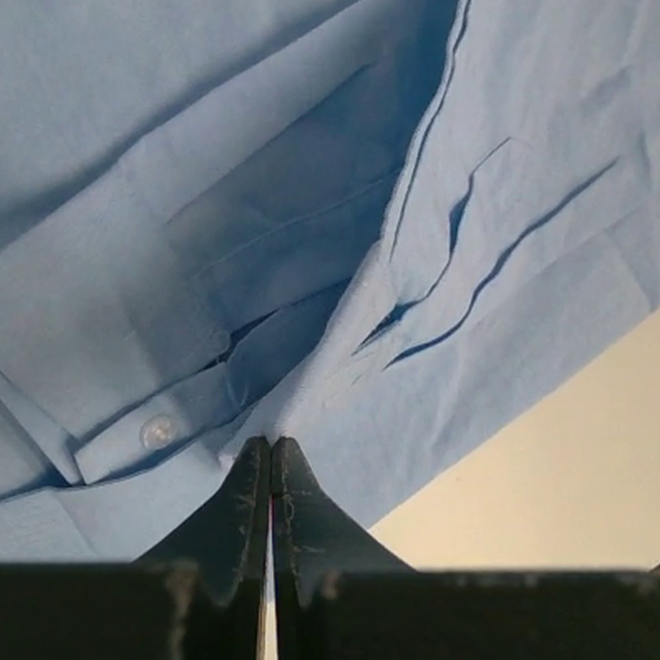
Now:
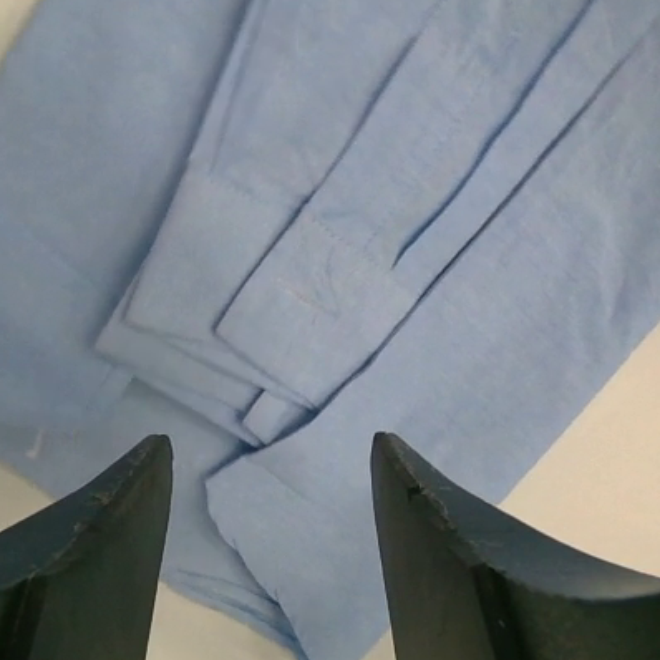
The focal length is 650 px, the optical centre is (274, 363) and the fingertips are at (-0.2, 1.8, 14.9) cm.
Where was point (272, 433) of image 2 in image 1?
[101, 473]
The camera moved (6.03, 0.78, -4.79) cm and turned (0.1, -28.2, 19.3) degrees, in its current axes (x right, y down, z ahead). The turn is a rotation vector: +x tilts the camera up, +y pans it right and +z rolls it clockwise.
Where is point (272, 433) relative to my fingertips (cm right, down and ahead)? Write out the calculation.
In image 1: (101, 473)
Lens distortion: small
Without the rotation = (101, 473) rotated by (-0.1, 28.2, -19.3) degrees = (469, 472)
Shift in x = 469 - 272 = 197 px
Pixels from centre = 469 - 274 = 195 px
Depth = (focal length * move right - pixels from centre * move ahead) / shift = (650 * 6.03 - 195 * (-4.79)) / 197 = (3919.5 - (-934.05)) / 197 = 4853.55 / 197 = 24.6 cm
Right of the camera = (x - centre x) * depth / focal length = (272 - 274) * 24.6 / 650 = -0.1 cm
Down from the camera = (y - centre y) * depth / focal length = (433 - 363) * 24.6 / 650 = 2.6 cm
From the fingertips = (right, down, depth) - fingertips = (-0.1, 2.6, 24.6) - (-0.2, 1.8, 14.9) = (0.1, 0.8, 9.7) cm
Is that point where the fingertips would close? no
